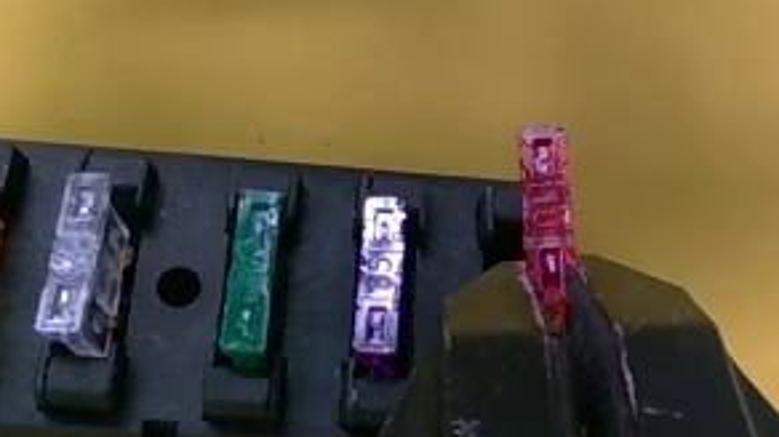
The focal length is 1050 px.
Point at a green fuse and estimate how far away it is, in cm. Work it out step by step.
Pixel: (241, 339)
Endpoints: (240, 370), (259, 190)
Apparent size = sqrt((259 - 240)^2 + (370 - 190)^2) = 181 px
Actual size: about 2.1 cm
Distance = focal length * actual size / apparent size = 1050 * 2.1 / 181 = 12.2 cm
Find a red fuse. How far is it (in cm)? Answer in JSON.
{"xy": [550, 254], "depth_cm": 9.7}
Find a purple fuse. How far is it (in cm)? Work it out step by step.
Pixel: (380, 313)
Endpoints: (375, 373), (388, 195)
Apparent size = sqrt((388 - 375)^2 + (373 - 195)^2) = 178 px
Actual size: about 2.1 cm
Distance = focal length * actual size / apparent size = 1050 * 2.1 / 178 = 12.4 cm
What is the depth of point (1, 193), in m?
0.12
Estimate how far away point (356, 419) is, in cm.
11.4
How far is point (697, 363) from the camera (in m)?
0.07
